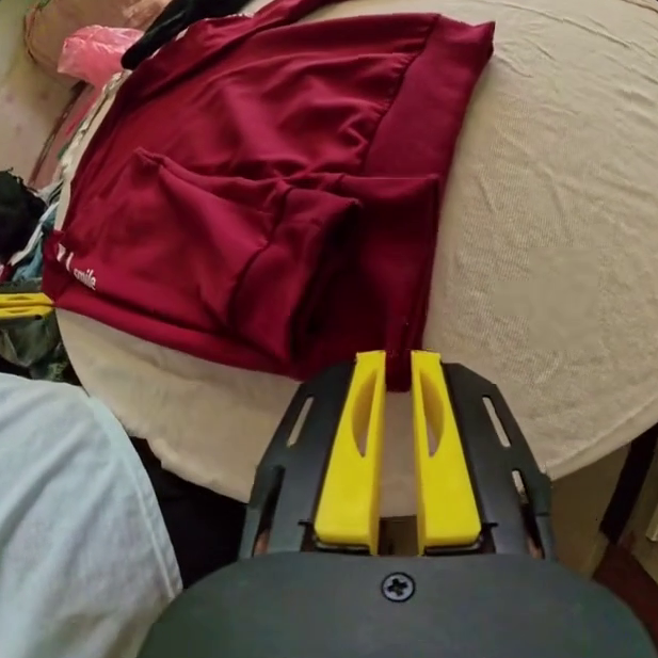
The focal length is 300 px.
i need the depth for the spot at pixel x=397, y=416
(Unit: mm) Leave out the unit.

171

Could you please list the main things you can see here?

I can see a dark red garment with white lettering, a round table with a cream cover, a black gripper with yellow fingers, a pink plastic bag, some pale fabric and a pile of other clothes.

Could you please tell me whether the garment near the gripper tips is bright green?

No, it's dark red.

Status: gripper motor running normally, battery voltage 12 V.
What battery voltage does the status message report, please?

12 V

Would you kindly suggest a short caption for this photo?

Gripper reaching for clothing on a table

Assess if the spot at pixel x=317, y=331 is at a larger distance from the camera than the spot at pixel x=303, y=114.

no

Now find how far the spot at pixel x=317, y=331 is from the hoodie at x=275, y=148. (Unit: mm) Leave out the unit.

155

Tell me if the hoodie at x=275, y=148 is beyond 500 mm from the camera.

no

